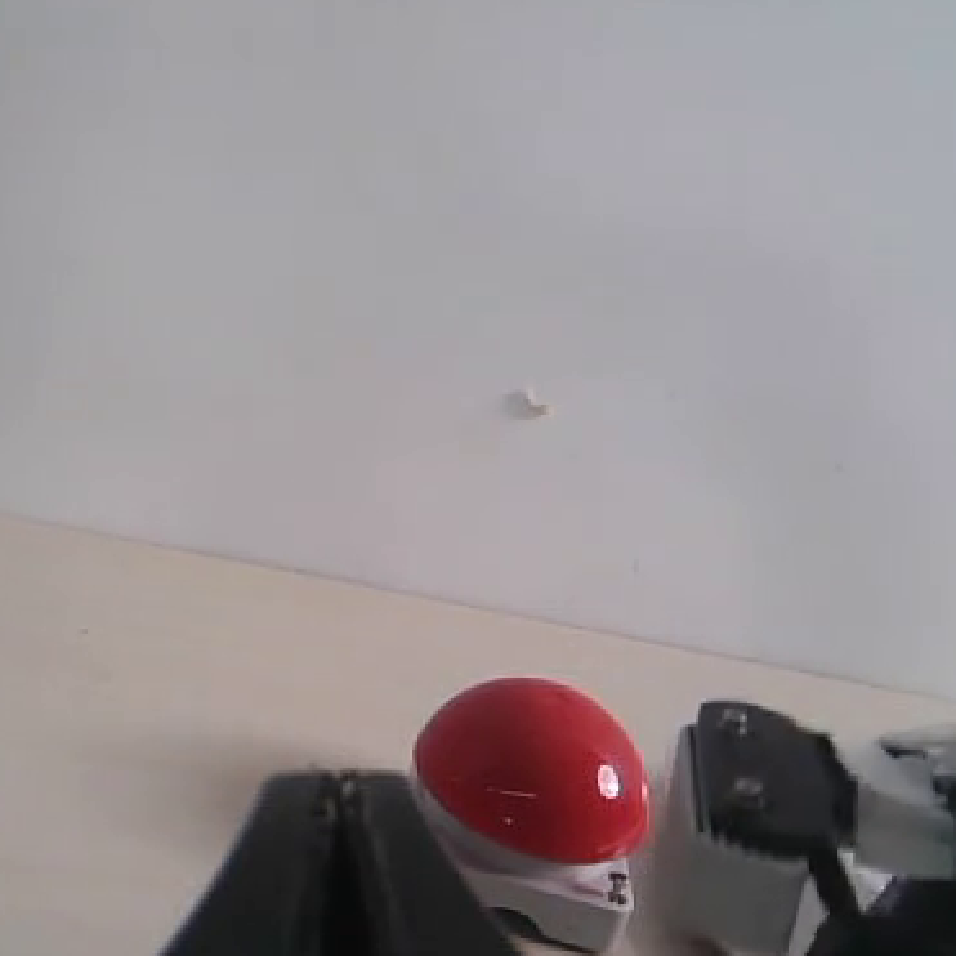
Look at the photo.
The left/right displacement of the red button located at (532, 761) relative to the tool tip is 0.069 meters to the right.
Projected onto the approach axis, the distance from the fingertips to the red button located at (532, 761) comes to 0.288 meters.
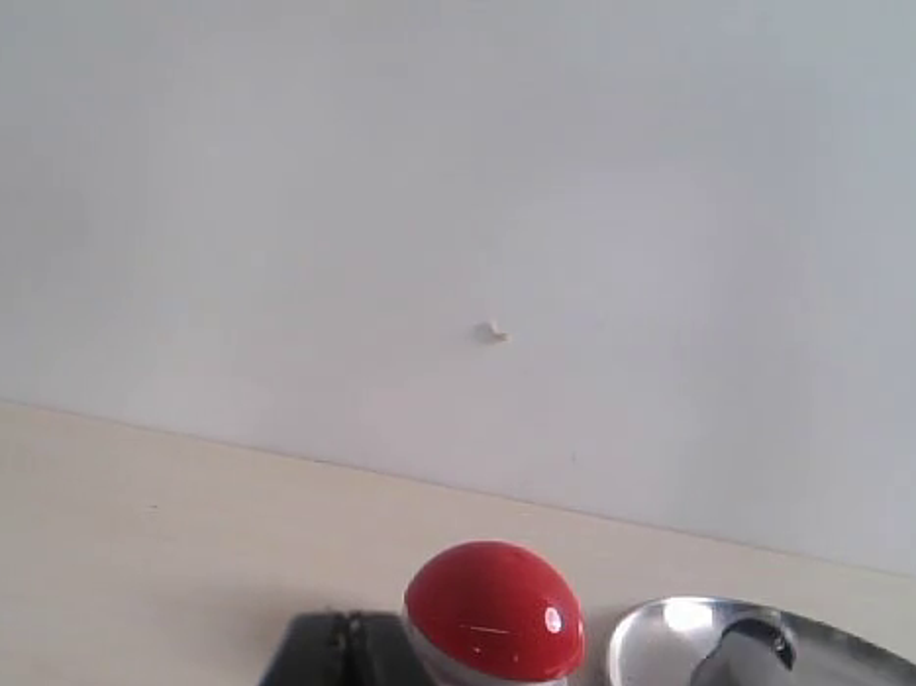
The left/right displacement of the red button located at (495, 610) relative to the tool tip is 0.069 meters to the right.
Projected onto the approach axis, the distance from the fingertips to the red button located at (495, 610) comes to 0.286 meters.
